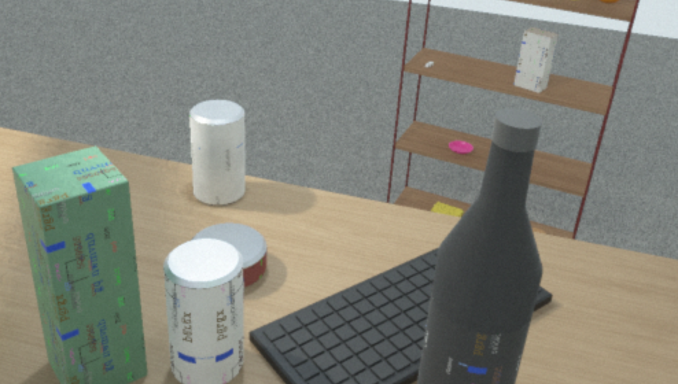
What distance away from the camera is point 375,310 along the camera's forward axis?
69.6cm

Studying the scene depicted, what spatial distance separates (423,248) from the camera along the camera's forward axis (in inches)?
32.18

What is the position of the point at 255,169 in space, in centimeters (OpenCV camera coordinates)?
(-34.2, -9.4, 279.6)

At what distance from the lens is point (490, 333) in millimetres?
484

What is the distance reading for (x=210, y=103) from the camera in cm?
84.3

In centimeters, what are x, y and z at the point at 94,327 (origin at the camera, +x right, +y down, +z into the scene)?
(-20.0, 11.0, 56.6)

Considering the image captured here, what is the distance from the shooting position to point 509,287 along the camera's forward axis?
1.525 feet

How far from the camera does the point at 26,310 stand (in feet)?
2.27

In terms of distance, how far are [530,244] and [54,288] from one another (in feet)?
1.16

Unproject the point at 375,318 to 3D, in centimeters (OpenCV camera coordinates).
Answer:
(3.6, 12.6, 68.6)

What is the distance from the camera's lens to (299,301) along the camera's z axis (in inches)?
28.62

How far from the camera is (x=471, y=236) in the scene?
0.47m

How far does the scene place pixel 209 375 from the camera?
0.61 meters
